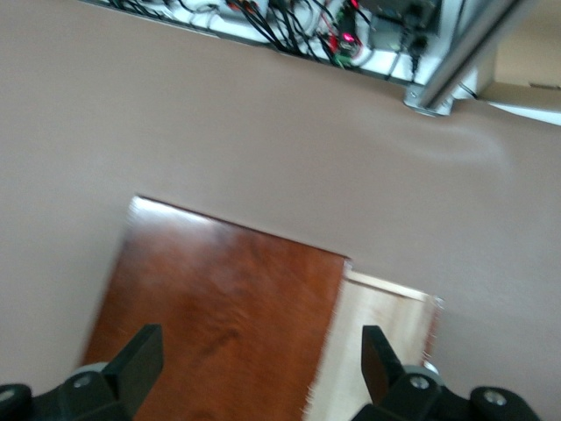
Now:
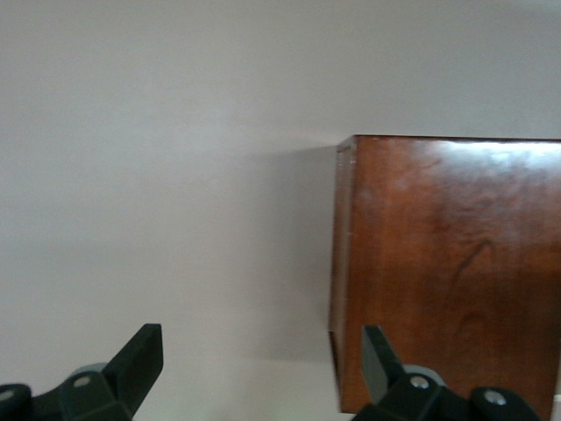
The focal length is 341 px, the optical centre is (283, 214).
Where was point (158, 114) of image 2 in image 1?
[46, 148]
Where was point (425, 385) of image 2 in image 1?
on the gripper
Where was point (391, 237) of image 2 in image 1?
[143, 302]
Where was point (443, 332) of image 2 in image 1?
out of view
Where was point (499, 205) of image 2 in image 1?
[253, 298]
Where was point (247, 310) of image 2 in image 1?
[55, 363]
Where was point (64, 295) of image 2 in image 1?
out of view
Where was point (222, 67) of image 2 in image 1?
[115, 125]
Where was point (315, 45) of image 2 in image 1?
[199, 127]
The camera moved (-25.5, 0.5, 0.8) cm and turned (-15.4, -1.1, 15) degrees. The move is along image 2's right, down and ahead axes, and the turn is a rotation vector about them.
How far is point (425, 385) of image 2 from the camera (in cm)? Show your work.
Match in image 1: it moves with the camera, so can't triangulate
Depth by eye ≈ 10.1 cm
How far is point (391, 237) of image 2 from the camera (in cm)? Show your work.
Match in image 1: (143, 302)
Lens distortion: small
With the camera's turn undone = (143, 302) rotated by (15.4, 1.1, -15) degrees = (171, 240)
Disparity in x = 171 − 391 = -220 px
Pixels from centre = 171 − 283 = -112 px
Depth = (focal length × move right − pixels from centre × move ahead) ÷ disparity = (341 × (-25.5) − (-112) × 0.8) ÷ (-220) = (-8695.5 − (-89.6)) ÷ (-220) = -8605.9 ÷ (-220) = 39.1 cm
